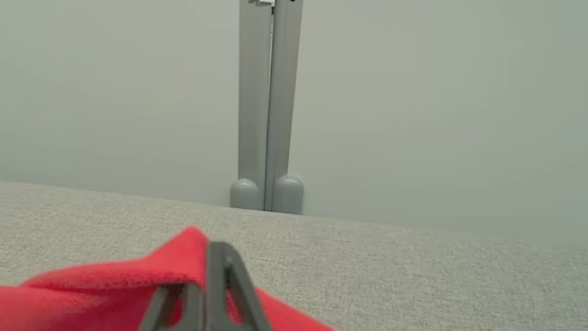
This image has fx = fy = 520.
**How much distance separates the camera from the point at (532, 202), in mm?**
698 mm

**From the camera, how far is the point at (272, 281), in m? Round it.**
0.32 m

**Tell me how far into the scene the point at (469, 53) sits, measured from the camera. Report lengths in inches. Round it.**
25 in

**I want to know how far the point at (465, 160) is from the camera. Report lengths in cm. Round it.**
68 cm

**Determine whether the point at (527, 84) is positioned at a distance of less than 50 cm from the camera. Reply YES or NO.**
NO

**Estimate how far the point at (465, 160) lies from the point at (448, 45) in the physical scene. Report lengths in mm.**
142 mm

